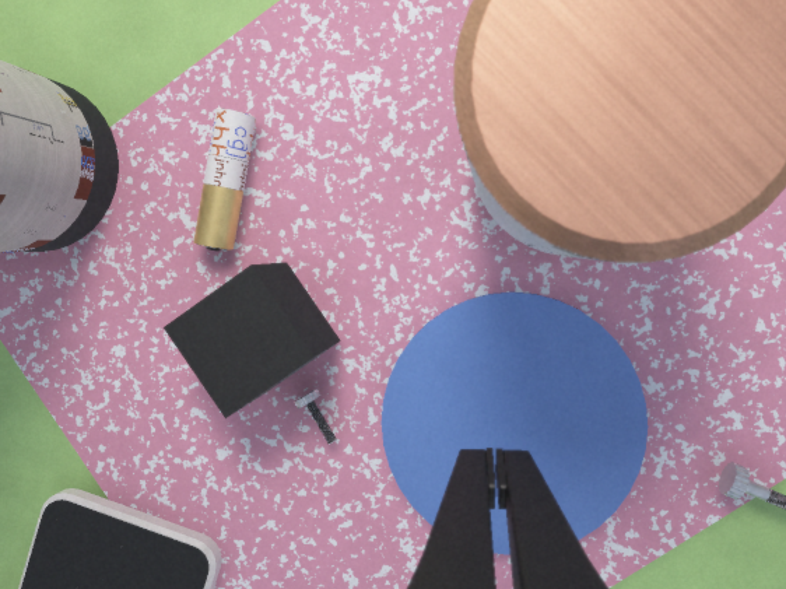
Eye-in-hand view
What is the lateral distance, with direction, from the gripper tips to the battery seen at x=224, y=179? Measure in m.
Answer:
Left 0.094 m.
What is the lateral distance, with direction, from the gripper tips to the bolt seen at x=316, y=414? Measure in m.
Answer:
Left 0.062 m.
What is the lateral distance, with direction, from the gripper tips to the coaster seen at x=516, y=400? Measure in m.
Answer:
Right 0.012 m.
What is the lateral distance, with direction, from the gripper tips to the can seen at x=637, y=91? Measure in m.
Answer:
Right 0.026 m.
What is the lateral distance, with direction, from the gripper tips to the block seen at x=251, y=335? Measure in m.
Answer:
Left 0.077 m.
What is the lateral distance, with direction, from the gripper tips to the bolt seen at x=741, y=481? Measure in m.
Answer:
Right 0.090 m.
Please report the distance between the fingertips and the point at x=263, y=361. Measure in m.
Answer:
Approximately 0.087 m.
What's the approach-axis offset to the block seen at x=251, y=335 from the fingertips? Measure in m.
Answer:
Approximately 0.049 m.
